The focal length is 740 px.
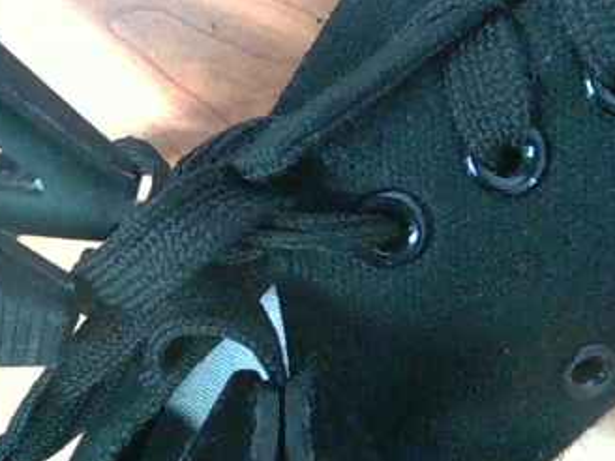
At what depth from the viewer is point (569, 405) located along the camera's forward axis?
99 millimetres

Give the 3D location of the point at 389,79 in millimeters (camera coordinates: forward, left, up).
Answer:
(88, -10, 18)

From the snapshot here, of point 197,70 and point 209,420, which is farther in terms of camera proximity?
point 197,70

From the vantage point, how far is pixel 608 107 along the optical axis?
8.4 cm

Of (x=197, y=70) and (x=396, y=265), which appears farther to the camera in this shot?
(x=197, y=70)

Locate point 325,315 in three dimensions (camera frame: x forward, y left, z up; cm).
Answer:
(9.8, -0.2, -1.1)

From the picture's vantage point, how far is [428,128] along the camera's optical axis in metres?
0.089

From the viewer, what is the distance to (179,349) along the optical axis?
105 millimetres

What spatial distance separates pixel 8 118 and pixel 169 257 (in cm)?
3.3

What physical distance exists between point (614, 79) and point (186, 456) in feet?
0.201

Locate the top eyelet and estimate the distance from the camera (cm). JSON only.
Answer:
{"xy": [394, 231], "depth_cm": 9.2}

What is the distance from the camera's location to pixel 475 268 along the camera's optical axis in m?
0.091

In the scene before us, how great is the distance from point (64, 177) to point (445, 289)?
0.057 meters

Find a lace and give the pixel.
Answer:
(150, 261)

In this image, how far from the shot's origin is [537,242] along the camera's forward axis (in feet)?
0.293

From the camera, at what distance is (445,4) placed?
87mm

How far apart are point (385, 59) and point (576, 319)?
0.039m

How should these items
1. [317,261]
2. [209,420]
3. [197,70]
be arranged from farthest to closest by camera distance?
[197,70], [317,261], [209,420]

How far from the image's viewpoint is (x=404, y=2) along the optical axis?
0.114 meters
